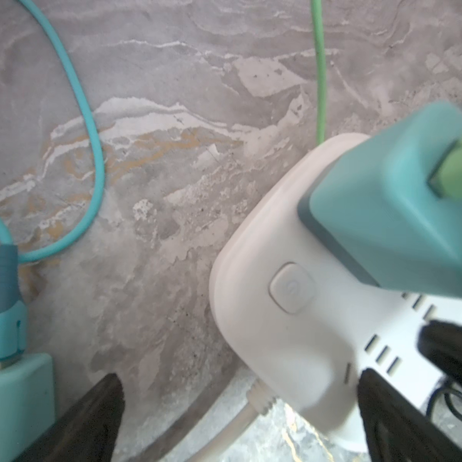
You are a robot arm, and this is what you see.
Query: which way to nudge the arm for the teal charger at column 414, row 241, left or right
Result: Looks like right.
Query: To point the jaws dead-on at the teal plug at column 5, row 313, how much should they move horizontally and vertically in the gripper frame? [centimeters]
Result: Shift 7.8 centimeters left and 2.7 centimeters up.
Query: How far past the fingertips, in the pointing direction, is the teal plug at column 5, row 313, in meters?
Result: 0.007 meters or so.
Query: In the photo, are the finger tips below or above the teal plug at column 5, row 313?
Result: The finger tips appear below the teal plug at column 5, row 313 in the photo.
